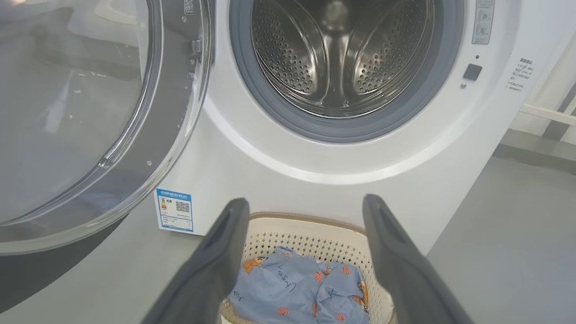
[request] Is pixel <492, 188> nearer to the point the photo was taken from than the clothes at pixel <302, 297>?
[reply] Nope
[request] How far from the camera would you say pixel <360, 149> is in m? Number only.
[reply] 0.499
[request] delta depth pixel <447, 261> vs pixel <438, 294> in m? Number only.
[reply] 0.625
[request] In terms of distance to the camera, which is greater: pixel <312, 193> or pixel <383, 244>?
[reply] pixel <312, 193>
